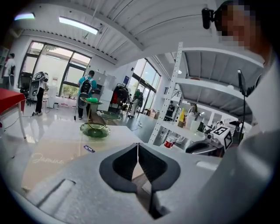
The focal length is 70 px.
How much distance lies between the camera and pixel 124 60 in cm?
245.9

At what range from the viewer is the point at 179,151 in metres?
0.781

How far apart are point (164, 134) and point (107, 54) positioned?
14.404 feet

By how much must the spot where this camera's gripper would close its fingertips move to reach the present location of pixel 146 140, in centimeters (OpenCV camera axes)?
(19.2, 72.2, 154.3)

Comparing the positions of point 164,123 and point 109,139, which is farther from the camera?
point 164,123

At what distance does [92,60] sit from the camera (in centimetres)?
219.0

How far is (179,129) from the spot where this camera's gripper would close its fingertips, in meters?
0.487

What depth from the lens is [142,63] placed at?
4504 millimetres

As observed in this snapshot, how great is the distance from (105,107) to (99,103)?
2801 mm

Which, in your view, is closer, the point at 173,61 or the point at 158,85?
the point at 173,61

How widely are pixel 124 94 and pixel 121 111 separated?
1.313 metres

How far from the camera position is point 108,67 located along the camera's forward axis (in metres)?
2.843

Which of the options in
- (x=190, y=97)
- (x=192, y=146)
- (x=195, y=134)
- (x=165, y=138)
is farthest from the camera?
(x=165, y=138)

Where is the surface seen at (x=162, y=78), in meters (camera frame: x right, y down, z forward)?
(2.543, -3.472, 6.432)

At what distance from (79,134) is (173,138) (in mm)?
948

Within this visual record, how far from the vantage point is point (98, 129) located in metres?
0.511

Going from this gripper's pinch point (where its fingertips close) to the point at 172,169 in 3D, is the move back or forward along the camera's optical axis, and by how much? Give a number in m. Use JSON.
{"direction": "back", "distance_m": 0.058}

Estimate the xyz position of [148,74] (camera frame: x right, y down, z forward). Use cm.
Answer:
(85.4, -317.8, 531.3)

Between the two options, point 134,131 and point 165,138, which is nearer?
point 165,138

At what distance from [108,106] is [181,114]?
3.021 meters

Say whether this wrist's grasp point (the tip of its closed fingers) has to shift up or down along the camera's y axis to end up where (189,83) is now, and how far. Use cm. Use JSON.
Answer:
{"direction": "up", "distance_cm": 28.0}

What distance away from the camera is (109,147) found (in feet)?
1.329

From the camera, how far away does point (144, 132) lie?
2096 millimetres

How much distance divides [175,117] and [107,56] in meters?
3.805

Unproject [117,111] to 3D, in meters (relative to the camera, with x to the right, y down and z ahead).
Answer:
(-1.159, 0.048, 3.582)

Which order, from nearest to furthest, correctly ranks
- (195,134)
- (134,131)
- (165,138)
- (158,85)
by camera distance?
(195,134)
(165,138)
(134,131)
(158,85)

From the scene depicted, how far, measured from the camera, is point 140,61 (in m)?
4.320
